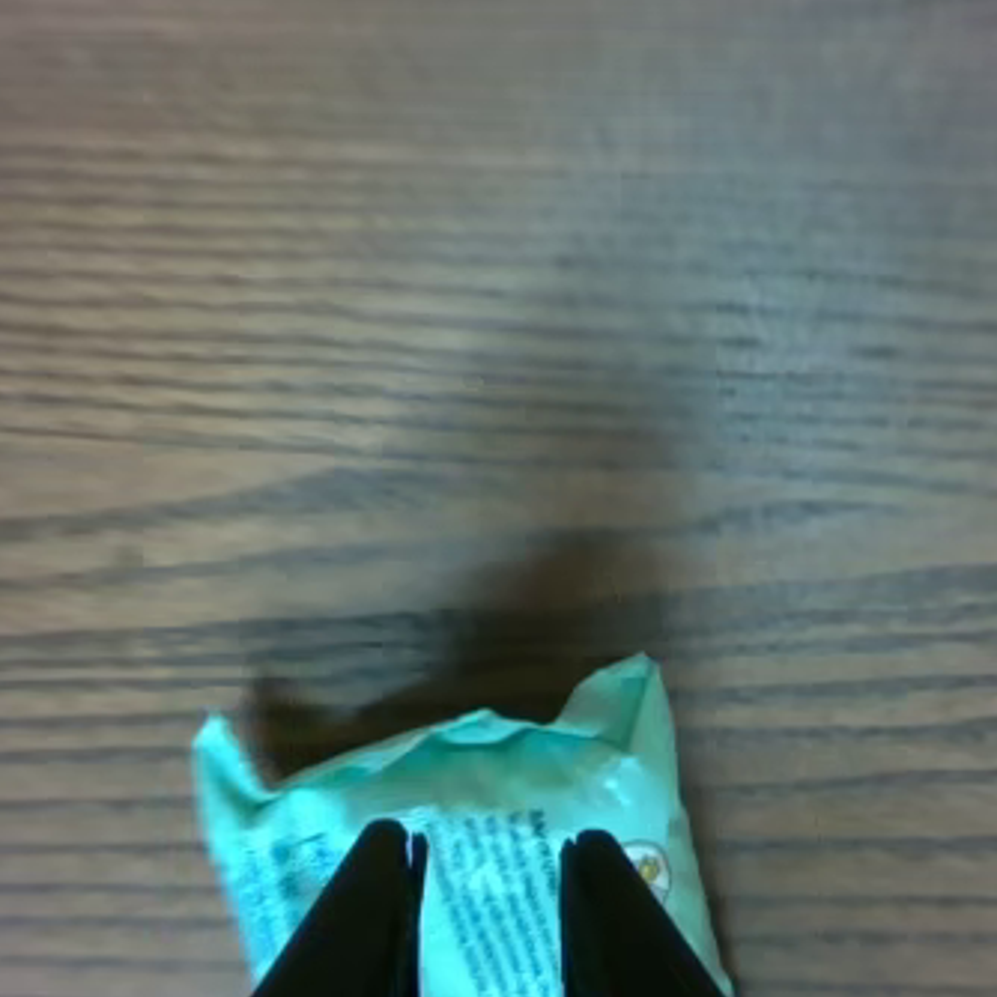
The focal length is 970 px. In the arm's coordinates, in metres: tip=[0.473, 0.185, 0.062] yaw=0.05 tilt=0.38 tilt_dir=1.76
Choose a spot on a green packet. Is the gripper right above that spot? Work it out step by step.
Green packet: pixel (488, 780)
Spot straight below the gripper: (532, 768)
Gap right in the picture ≈ -0.006 m
Gap up in the picture ≈ -0.003 m
Picture right, in the arm's axes = (cos(yaw), sin(yaw)) = (cos(0.05), sin(0.05)) = (0.999, 0.050)
Picture up, in the arm's axes = (-sin(yaw), cos(yaw)) = (-0.050, 0.999)
Move = gap right · picture right + gap up · picture up = -0.006 · (0.999, 0.050) + (-0.003) · (-0.050, 0.999) = (-0.006, -0.003) m
Goal = tip + move = (0.473, 0.185) + (-0.006, -0.003) = (0.467, 0.182) m
Length of the move = √((-0.006)² + (-0.003)²) = 0.007 m
Lined up (within 0.02 m)? 0.007 < 0.02, so yes
